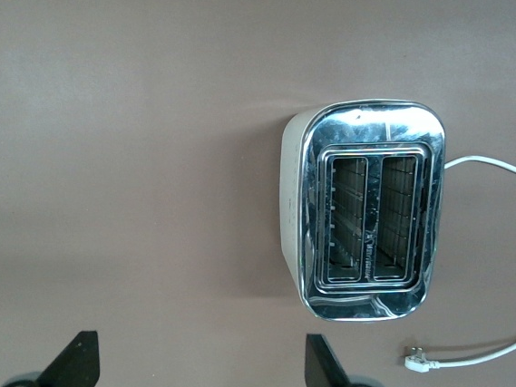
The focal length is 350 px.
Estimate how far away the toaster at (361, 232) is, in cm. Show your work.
Physical span ≈ 24.5 cm
Edges: (361, 101), (361, 320)
Span in pixels = 320 − 101 = 219 px
Distance from the camera = focal length × physical span / span in pixels = 350 × 24.5 / 219 = 39.2 cm
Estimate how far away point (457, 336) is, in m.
0.61
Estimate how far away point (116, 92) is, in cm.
51.8
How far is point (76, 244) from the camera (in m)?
0.57
